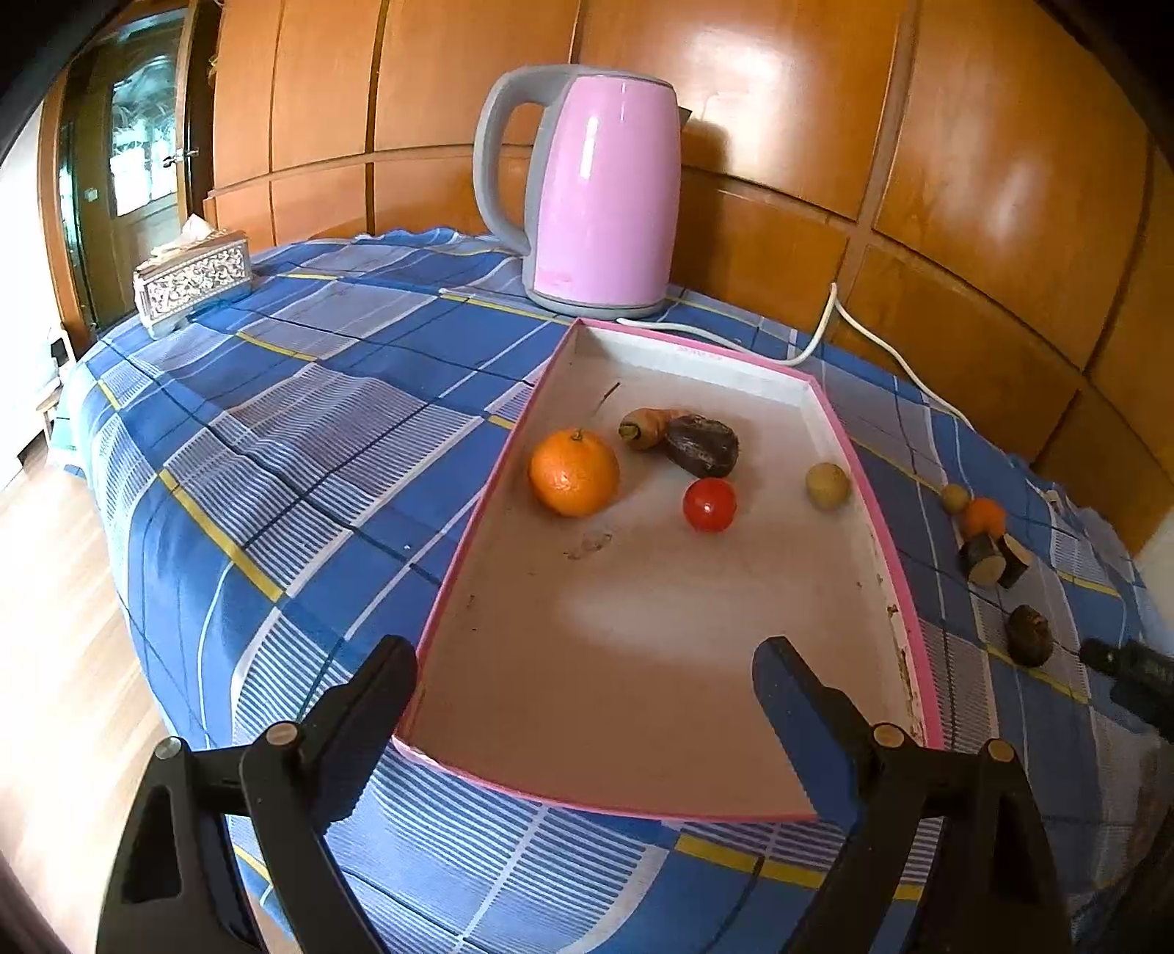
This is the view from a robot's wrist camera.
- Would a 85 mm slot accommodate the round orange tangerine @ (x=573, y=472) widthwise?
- yes
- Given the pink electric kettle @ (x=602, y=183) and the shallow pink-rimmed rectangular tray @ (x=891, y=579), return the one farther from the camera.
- That's the pink electric kettle.
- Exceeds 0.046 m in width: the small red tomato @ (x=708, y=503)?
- no
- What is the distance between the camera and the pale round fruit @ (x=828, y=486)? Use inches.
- I'd estimate 8.7 in.
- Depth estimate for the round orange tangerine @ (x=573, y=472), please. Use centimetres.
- Maybe 18.2 cm.
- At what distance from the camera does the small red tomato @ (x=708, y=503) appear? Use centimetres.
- That's 19.2 cm.
